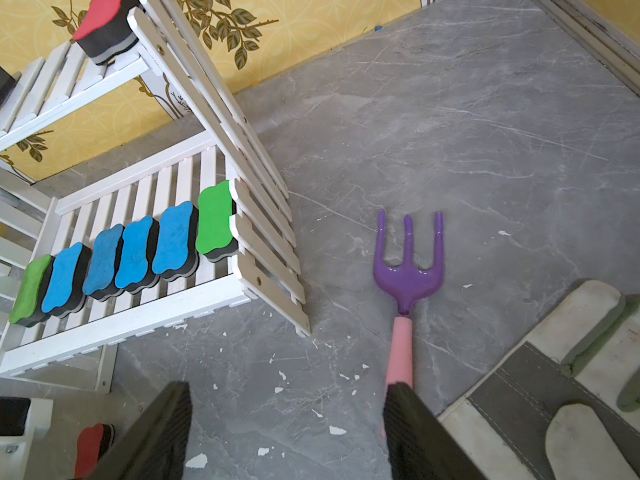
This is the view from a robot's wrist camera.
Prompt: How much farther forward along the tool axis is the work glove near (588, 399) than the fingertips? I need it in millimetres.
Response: 103mm.

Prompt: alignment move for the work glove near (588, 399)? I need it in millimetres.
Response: 236mm right; 143mm down.

